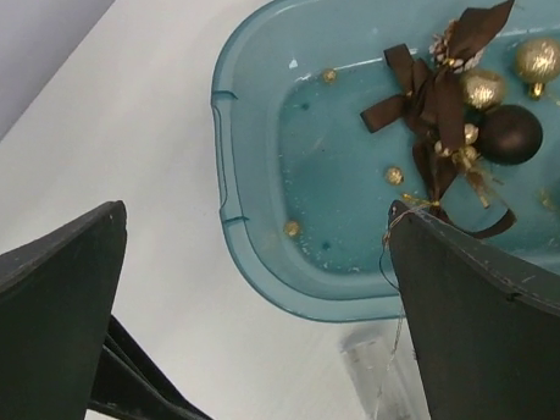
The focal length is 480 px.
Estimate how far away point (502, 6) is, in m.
0.374
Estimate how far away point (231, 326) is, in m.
0.389
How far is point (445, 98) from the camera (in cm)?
37.4
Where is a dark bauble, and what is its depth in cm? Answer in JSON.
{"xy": [510, 128], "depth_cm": 35.0}
